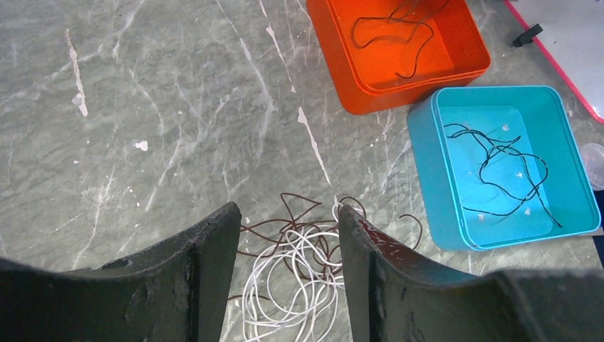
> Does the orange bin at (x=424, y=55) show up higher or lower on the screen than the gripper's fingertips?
In the frame, the orange bin at (x=424, y=55) appears higher than the gripper's fingertips.
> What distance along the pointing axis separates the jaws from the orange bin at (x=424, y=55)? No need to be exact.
Roughly 32 cm ahead of the tips.
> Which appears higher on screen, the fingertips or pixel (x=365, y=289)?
The fingertips are higher in the shot.
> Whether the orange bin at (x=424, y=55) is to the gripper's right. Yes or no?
yes
